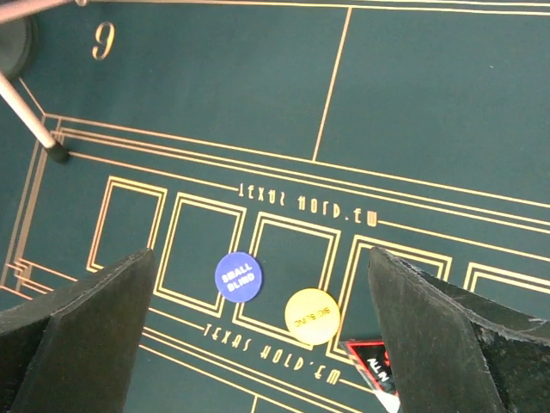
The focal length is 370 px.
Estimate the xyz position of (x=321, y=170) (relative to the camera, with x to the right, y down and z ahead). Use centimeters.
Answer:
(4.2, -3.2, 34.2)

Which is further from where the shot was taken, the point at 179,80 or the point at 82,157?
the point at 82,157

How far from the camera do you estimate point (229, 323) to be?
0.352 m

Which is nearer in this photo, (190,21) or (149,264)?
(149,264)

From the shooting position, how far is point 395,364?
11.9cm

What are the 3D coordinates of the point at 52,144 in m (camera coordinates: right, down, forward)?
(-0.250, -0.069, 0.409)

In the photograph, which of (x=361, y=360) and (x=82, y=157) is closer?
(x=361, y=360)

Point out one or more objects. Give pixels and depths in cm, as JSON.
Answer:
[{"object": "blue disc", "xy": [239, 276], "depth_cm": 35.2}]

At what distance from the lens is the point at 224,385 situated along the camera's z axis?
0.347 meters

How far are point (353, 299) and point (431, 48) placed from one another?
22.7 cm

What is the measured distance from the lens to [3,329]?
0.218ft

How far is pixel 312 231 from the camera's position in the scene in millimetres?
339

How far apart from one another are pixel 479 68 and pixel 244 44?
21.8cm

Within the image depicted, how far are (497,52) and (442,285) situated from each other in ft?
0.935

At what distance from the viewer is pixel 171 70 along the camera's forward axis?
1.322 feet

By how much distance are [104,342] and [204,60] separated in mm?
350

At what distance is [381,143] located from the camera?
1.082ft

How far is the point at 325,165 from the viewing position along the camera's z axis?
0.342m
